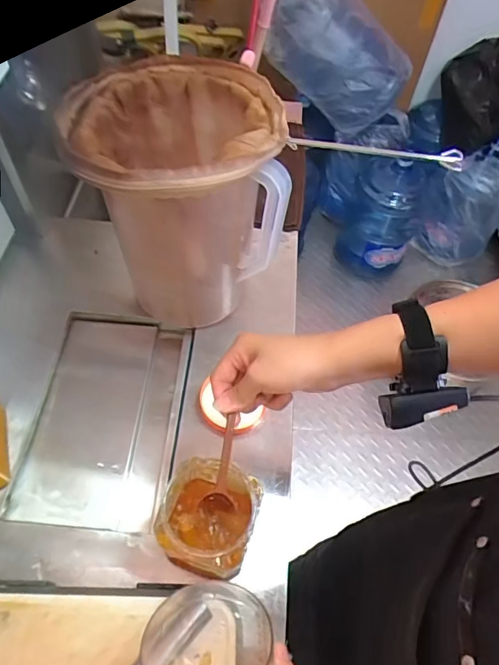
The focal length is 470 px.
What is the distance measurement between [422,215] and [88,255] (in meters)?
1.139

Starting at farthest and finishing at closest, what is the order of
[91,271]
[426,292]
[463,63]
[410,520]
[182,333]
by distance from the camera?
[463,63]
[426,292]
[91,271]
[182,333]
[410,520]

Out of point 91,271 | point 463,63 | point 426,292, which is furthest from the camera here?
point 463,63

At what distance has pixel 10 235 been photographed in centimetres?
71.4

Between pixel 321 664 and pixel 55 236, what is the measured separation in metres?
0.686

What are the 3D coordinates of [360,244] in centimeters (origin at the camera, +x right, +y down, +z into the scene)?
(39.5, -31.5, 168.4)

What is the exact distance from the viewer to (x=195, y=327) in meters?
0.656

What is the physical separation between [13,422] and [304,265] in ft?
4.278

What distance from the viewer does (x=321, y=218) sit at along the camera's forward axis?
5.757 feet

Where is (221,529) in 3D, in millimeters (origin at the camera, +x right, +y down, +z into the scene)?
(-23, 165, 394)

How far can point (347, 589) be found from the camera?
512 mm

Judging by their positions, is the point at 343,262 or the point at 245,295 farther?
the point at 343,262

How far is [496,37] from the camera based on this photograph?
4.918 ft

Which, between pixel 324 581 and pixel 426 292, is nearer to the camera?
pixel 324 581

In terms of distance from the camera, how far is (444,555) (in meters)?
0.344

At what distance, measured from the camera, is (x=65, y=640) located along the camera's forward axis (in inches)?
17.34

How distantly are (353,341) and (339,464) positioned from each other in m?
1.087

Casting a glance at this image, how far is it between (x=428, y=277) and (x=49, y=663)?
1.705 meters

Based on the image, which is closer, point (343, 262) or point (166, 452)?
point (166, 452)

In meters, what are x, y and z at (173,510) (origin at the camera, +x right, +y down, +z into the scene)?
(-0.076, 0.178, 0.472)

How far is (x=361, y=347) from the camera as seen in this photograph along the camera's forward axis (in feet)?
1.239

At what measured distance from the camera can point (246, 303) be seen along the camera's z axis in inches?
27.03

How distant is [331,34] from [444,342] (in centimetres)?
128.3
